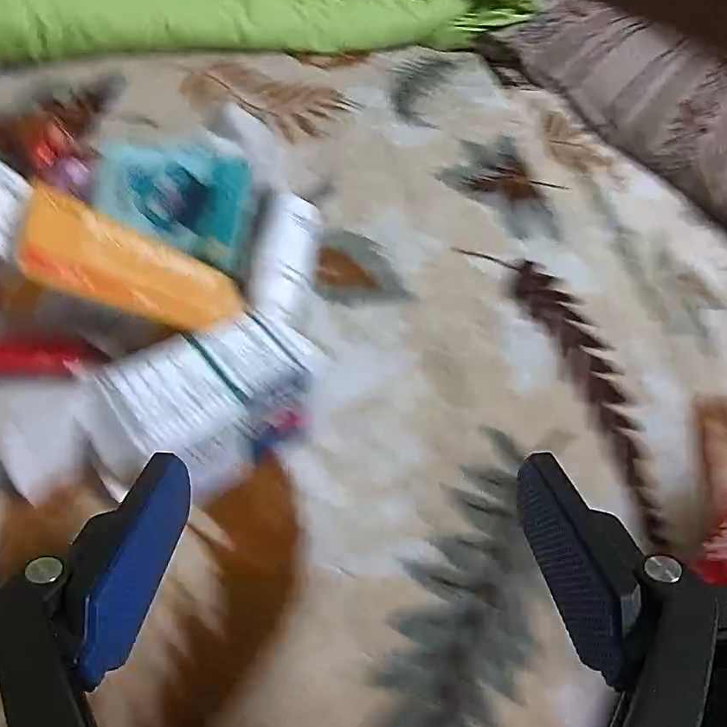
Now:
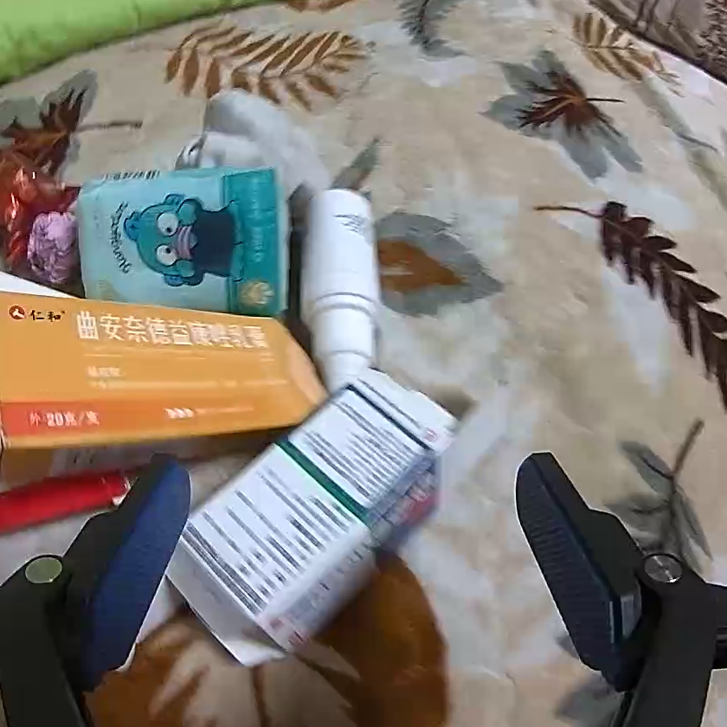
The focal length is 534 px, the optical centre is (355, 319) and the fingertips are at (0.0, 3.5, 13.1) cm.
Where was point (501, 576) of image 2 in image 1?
[360, 497]
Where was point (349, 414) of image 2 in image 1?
[248, 334]
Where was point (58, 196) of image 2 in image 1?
[81, 150]
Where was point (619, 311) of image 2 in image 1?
[508, 337]
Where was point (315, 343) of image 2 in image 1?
[250, 294]
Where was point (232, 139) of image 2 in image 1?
[224, 141]
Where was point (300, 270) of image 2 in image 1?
[253, 244]
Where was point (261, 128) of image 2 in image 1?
[248, 138]
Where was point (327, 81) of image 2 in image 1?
[310, 123]
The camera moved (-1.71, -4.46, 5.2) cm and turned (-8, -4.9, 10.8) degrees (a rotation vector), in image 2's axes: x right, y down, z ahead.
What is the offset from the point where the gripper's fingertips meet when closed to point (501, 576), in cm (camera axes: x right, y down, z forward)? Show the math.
In image 1: (360, 497)
Lens distortion: too large to triangulate
Depth: about 15.3 cm
Right of the camera: about 4.7 cm
Down from the camera: about 8.2 cm
Offset = (right, down, depth) - fingertips = (4.7, 8.2, 15.3) - (0.0, 3.5, 13.1) = (4.7, 4.7, 2.2) cm
Between the fingers? no
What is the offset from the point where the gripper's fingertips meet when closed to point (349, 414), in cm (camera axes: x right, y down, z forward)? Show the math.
In image 1: (248, 334)
Lens distortion: small
Without the rotation = (248, 334) rotated by (8, 4.9, -10.8) degrees = (292, 275)
Disparity in y = 275 - 414 = -139 px
Pixels from centre = 275 - 319 = -44 px
Depth = (focal length * move down - pixels from centre * move ahead) / disparity = (534 * (-4.46) - (-44) * 5.2) / (-139) = (-2381.64 - (-228.8)) / (-139) = -2152.84 / (-139) = 15.5 cm
Right of the camera = (x - centre x) * depth / focal length = (349 - 355) * 15.5 / 534 = -0.2 cm
Down from the camera = (y - centre y) * depth / focal length = (414 - 319) * 15.5 / 534 = 2.8 cm
Offset = (right, down, depth) - fingertips = (-0.2, 2.8, 15.5) - (0.0, 3.5, 13.1) = (-0.2, -0.7, 2.4) cm
Between the fingers? no
